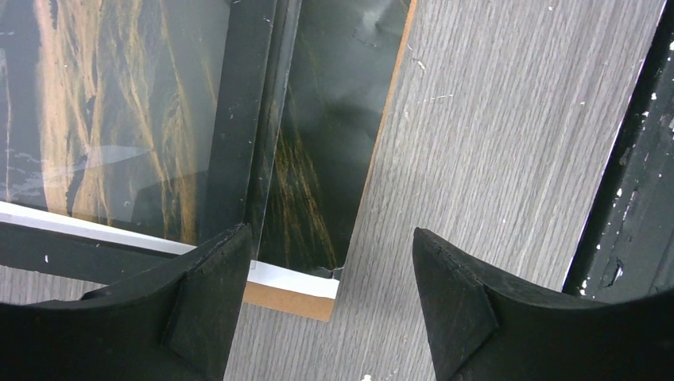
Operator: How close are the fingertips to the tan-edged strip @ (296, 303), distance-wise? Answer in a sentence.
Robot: From the end effector fingertips to the tan-edged strip @ (296, 303) it is 71 millimeters.
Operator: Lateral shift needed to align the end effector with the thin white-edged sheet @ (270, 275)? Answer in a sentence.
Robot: The horizontal offset in the image from the tool tip to the thin white-edged sheet is 35 millimeters left.
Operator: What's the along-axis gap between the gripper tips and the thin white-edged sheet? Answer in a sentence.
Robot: Moving straight along its axis, the tool tip reaches the level of the thin white-edged sheet after 7 millimeters.
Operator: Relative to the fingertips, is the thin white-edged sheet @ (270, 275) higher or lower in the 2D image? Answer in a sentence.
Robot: In the 2D image, the thin white-edged sheet @ (270, 275) appears lower than the fingertips.
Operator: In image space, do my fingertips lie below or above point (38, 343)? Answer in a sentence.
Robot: The fingertips appear above point (38, 343) in the picture.
